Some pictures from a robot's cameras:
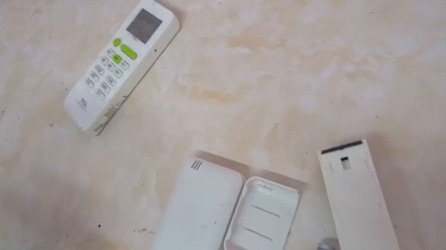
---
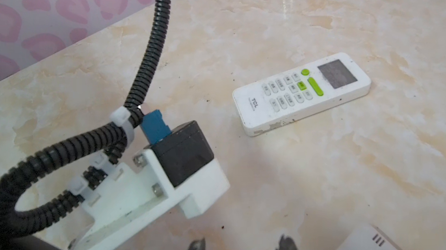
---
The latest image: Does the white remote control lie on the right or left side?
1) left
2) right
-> 2
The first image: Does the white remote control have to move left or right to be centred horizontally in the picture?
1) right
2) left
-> 1
